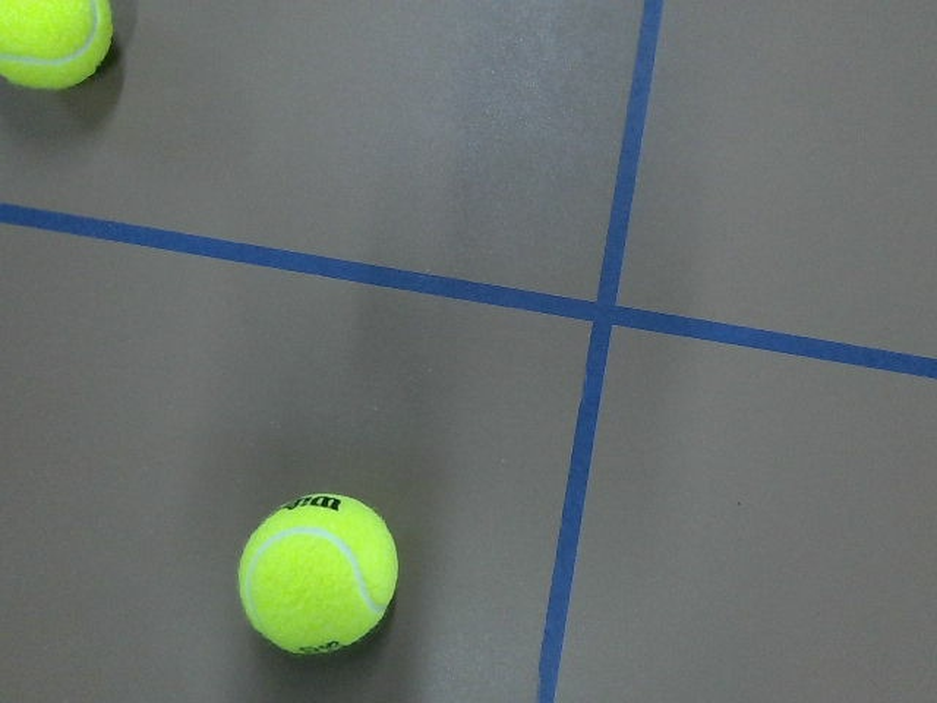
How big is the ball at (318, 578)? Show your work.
Actual span ≈ 6.5 cm
Edge pixels: (318, 494), (318, 652)
Apparent span = 652 − 494 = 158 px
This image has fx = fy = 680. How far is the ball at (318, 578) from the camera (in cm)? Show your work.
Distance from the camera = focal length × actual span ÷ apparent span = 680 × 6.5 ÷ 158 = 28.0 cm
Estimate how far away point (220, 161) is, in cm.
35.7
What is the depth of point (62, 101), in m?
0.359
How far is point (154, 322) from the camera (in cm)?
35.0
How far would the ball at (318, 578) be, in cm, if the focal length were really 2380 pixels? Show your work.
Distance from the camera = focal length × actual span ÷ apparent span = 2380 × 6.5 ÷ 158 = 97.9 cm
